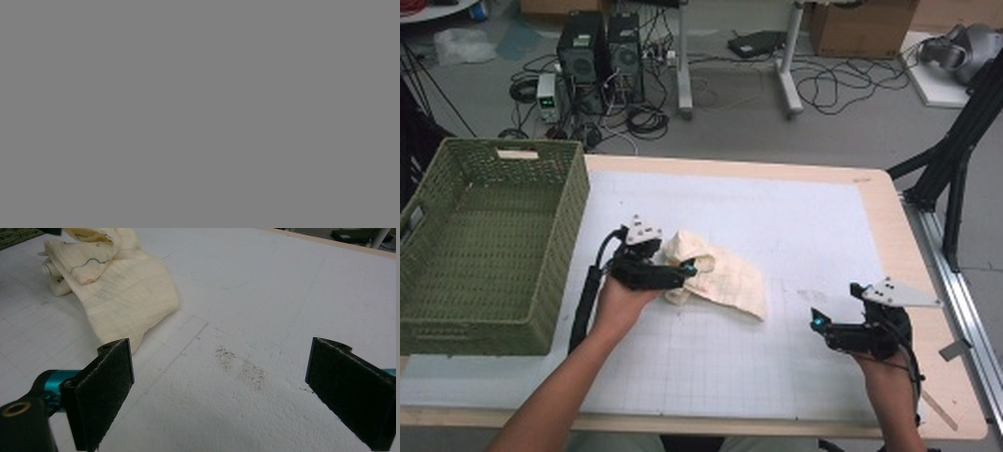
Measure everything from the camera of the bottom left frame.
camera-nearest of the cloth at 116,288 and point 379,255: cloth at 116,288
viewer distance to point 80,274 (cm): 23
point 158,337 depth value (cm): 20
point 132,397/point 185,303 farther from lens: point 185,303
